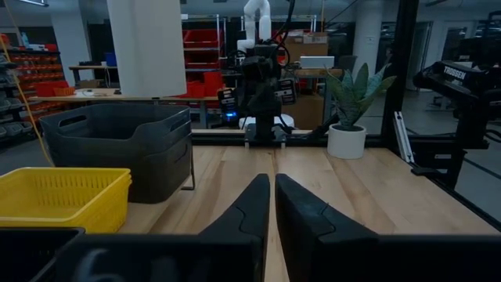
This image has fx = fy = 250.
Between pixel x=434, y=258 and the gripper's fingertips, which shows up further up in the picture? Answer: The gripper's fingertips.
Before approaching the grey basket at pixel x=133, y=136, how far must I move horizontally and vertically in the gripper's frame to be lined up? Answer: Left 182 millimeters and down 59 millimeters.
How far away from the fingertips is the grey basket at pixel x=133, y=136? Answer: roughly 311 millimeters
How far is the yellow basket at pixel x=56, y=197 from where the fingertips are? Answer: Roughly 375 millimeters.
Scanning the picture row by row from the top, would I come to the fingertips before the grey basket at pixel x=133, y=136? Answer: No.
